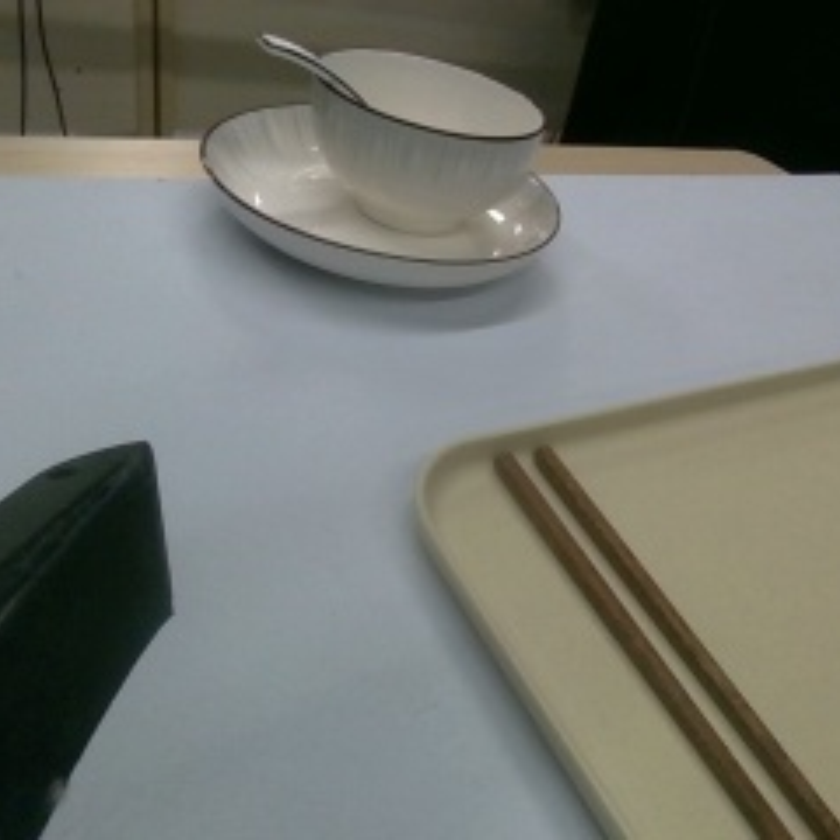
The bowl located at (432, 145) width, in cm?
About 10.1 centimeters, judging by the image.
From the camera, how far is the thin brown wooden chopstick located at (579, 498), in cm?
Looks like 26.6 centimeters.
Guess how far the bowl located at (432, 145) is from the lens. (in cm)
Somewhere near 33.2 centimeters.
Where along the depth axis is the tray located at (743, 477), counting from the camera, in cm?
Roughly 30.4 centimeters.
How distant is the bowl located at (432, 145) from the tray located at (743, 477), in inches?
Just about 7.6 inches.
